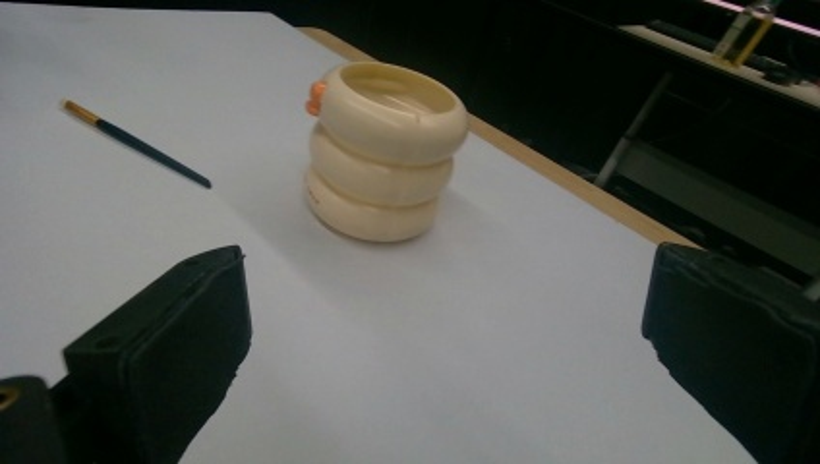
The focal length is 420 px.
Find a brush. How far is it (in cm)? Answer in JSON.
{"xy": [136, 144], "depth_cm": 31.0}
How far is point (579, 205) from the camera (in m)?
0.435
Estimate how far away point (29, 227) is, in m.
0.235
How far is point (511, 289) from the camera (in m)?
0.304
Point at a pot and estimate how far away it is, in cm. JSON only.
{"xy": [385, 151], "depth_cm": 25.1}
